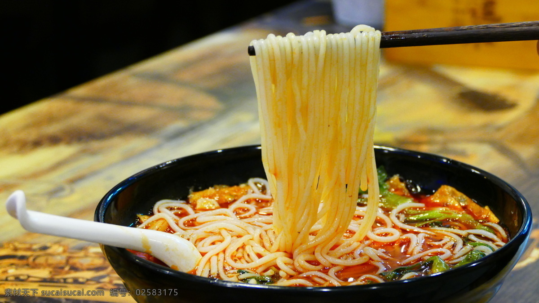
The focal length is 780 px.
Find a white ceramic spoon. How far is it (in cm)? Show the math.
Pixel: (107, 234)
Edge pixels: (7, 208), (201, 256)
Apparent size = √((201 - 7)² + (256 - 208)²) = 200 px
Physical size ≈ 9.3 cm
Distance = focal length × physical size / apparent size = 780 × 9.3 / 200 = 36.3 cm
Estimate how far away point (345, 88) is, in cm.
39.9
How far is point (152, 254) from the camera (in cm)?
38.7
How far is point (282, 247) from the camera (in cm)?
40.9
